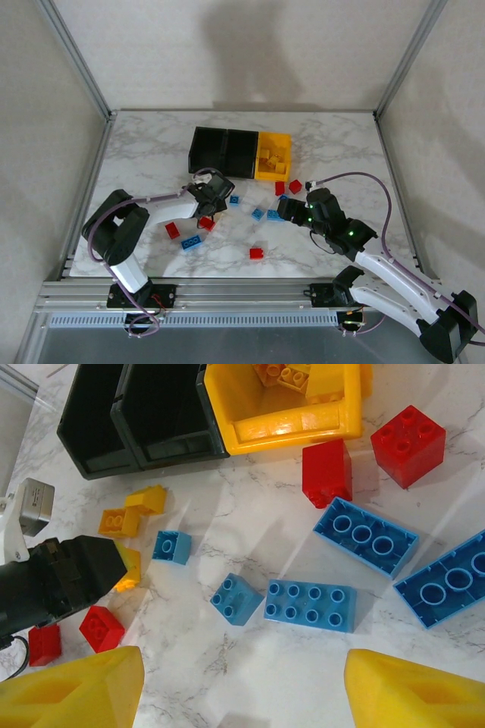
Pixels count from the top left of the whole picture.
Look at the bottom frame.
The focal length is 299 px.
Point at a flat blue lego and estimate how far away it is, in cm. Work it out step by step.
Position in the image: (310, 605)
Edges: (266, 598), (355, 610)
Apparent size = sqrt((355 - 266)^2 + (610 - 598)^2) = 90 px
Actual size ≈ 6.5 cm
Depth = focal length * actual size / apparent size = 299 * 6.5 / 90 = 21.6 cm
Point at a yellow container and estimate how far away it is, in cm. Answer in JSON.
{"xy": [288, 421], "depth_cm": 24.1}
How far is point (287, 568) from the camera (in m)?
0.252
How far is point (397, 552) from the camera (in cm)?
19.7
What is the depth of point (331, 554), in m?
0.236
